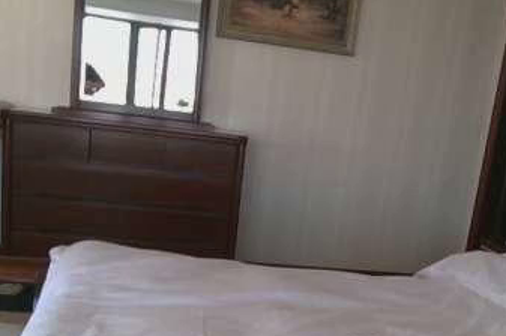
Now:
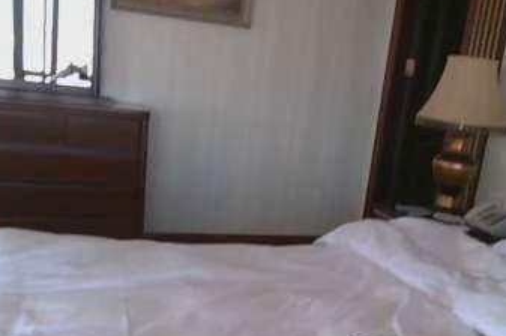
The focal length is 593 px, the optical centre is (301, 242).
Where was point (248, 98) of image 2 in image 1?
[348, 127]
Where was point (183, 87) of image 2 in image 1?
[283, 115]
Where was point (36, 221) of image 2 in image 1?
[131, 242]
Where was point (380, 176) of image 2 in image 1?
[486, 212]
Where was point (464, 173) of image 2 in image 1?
out of view
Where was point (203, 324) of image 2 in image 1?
out of view
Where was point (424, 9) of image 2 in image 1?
out of view
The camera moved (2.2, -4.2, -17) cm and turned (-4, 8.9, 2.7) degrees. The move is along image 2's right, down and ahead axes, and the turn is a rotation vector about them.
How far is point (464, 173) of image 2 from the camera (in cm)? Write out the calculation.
Same point in image 1: out of view, so can't triangulate
Depth ≈ 276.9 cm
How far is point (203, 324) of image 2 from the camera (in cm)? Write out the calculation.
Same point in image 1: out of view, so can't triangulate
Depth ≈ 120.9 cm
